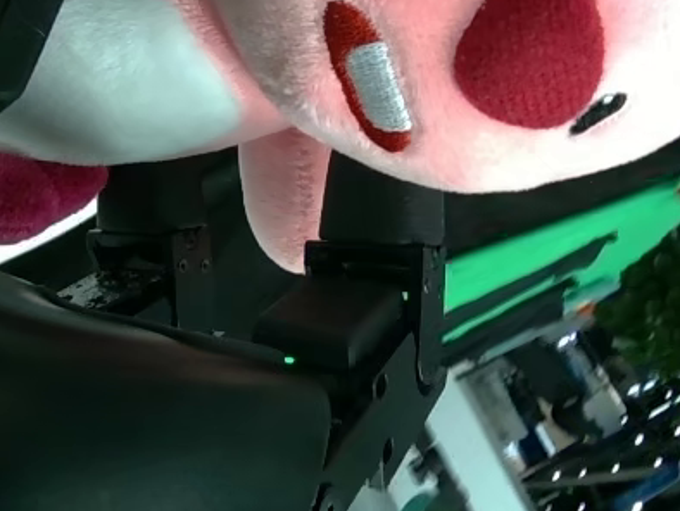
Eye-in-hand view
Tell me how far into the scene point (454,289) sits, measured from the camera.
Somewhere near 86.6 cm.
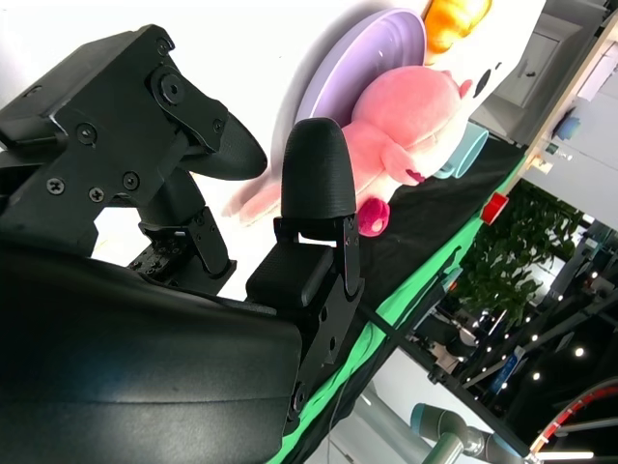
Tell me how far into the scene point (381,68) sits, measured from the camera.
Somewhere near 38.8 cm.
